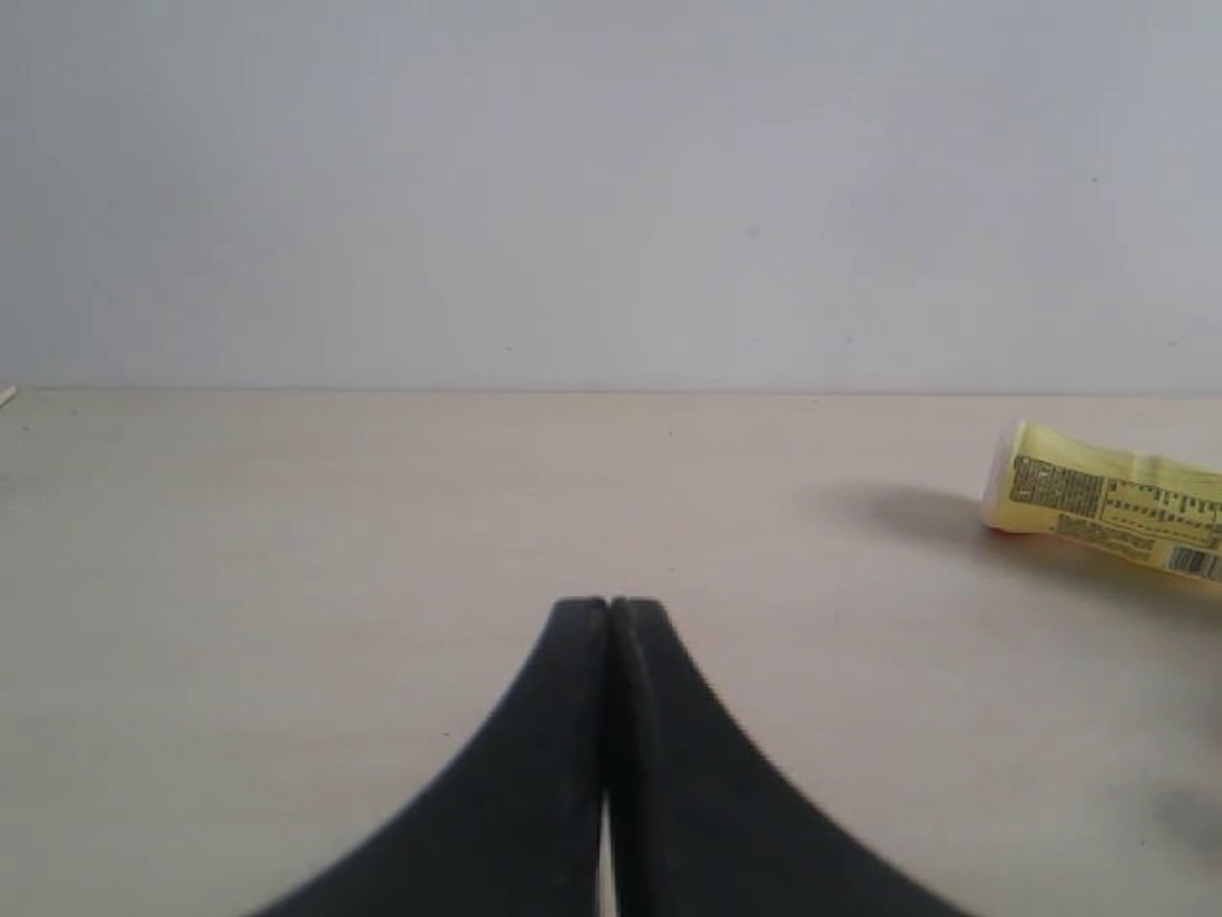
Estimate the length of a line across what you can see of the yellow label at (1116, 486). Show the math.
Real size ≈ 5.6 cm
Edge pixels: (1100, 549), (1125, 451)
Apparent size = √((1125 − 1100)² + (549 − 451)²) = 101 px
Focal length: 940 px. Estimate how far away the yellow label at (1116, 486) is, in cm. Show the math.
Distance = focal length × real size ÷ apparent size = 940 × 5.6 ÷ 101 = 52.1 cm
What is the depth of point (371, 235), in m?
0.66
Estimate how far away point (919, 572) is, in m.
0.51
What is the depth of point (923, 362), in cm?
72.7
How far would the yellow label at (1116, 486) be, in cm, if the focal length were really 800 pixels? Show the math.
Distance = focal length × real size ÷ apparent size = 800 × 5.6 ÷ 101 = 44.4 cm
